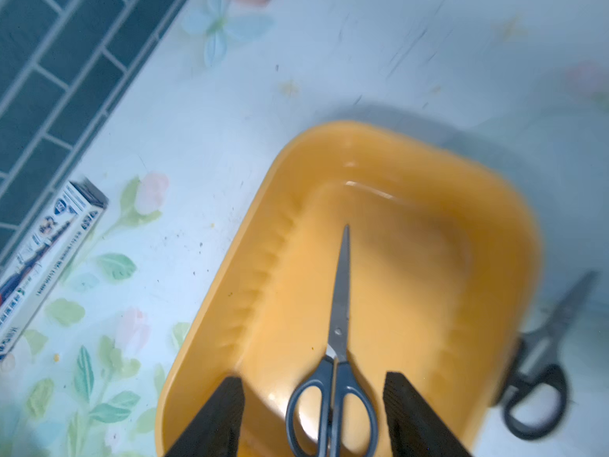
Operator: how much further back is the point at [63, 48] compared to the point at [219, 426]
(Unit: millimetres) Answer in a sentence.
Robot: The point at [63, 48] is 229 millimeters farther back.
Operator: Check if the point at [65, 224] is closer to camera than the point at [19, 224]. (Y/N)
Robot: Y.
Operator: Guess how far the point at [253, 152] is from the lens. (Unit: millimetres) Tell me briefly.
Robot: Somewhere near 259 millimeters.
Operator: How far is the point at [105, 353] from where the picture was taken? (Unit: millimetres) Answer in a sentence.
Robot: I'd say 254 millimeters.
